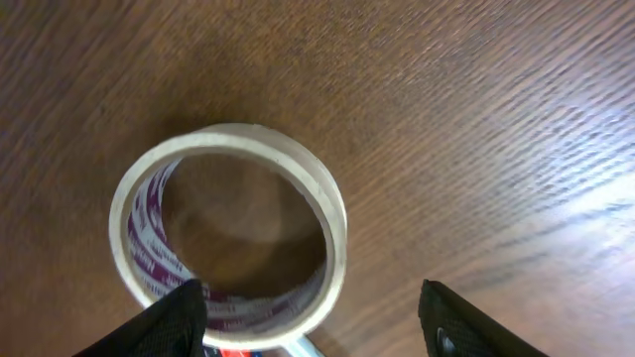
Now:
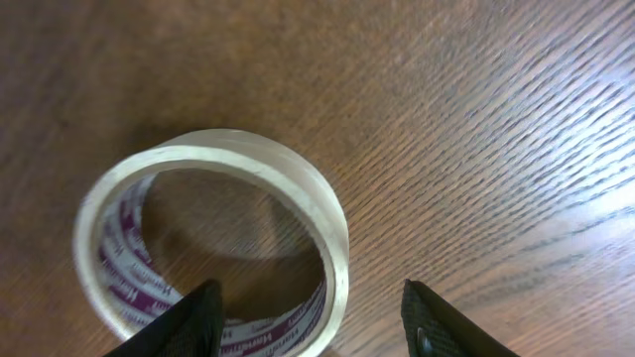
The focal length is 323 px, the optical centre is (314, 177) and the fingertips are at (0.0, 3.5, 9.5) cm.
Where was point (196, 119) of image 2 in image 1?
[222, 114]
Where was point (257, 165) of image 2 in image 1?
[277, 153]
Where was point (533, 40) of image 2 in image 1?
[511, 67]
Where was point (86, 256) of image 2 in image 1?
[118, 226]
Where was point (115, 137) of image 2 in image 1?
[148, 124]
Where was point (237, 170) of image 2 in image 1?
[259, 157]
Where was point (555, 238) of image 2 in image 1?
[524, 238]
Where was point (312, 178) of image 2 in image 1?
[321, 170]
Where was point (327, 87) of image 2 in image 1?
[338, 94]
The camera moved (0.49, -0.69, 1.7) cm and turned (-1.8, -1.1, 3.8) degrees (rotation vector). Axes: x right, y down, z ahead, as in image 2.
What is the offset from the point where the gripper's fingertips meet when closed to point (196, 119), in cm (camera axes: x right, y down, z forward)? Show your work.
Same point in image 1: (222, 114)
Lens distortion: small
Corrected for the turn = (222, 114) rotated by (1.8, 1.1, -3.8) degrees = (224, 110)
Shift in x = 224 - 196 = 28 px
Pixels from centre = 224 - 314 = -90 px
Depth = (focal length × move right - pixels from centre × move ahead) / shift = (323 × 0.49 - (-90) × 1.7) / 28 = (158.27 - (-153)) / 28 = 311.27 / 28 = 11.1 cm
Right of the camera = (x - centre x) × depth / focal length = (196 - 314) × 11.1 / 323 = -4.1 cm
Down from the camera = (y - centre y) × depth / focal length = (119 - 177) × 11.1 / 323 = -2.0 cm
From the fingertips = (right, down, depth) - fingertips = (-4.1, -2.0, 11.1) - (0.0, 3.5, 9.5) = (-4.1, -5.5, 1.6) cm
Between the fingers? no
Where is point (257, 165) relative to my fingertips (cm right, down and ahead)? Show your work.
Same point in image 1: (277, 153)
Lens distortion: small
Corrected for the turn = (277, 153) rotated by (1.8, 1.1, -3.8) degrees = (281, 145)
Shift in x = 281 - 257 = 24 px
Pixels from centre = 281 - 314 = -33 px
Depth = (focal length × move right - pixels from centre × move ahead) / shift = (323 × 0.49 - (-33) × 1.7) / 24 = (158.27 - (-56.1)) / 24 = 214.37 / 24 = 8.9 cm
Right of the camera = (x - centre x) × depth / focal length = (257 - 314) × 8.9 / 323 = -1.6 cm
Down from the camera = (y - centre y) × depth / focal length = (165 - 177) × 8.9 / 323 = -0.3 cm
From the fingertips = (right, down, depth) - fingertips = (-1.6, -0.3, 8.9) - (0.0, 3.5, 9.5) = (-1.6, -3.8, -0.6) cm
Between the fingers? no
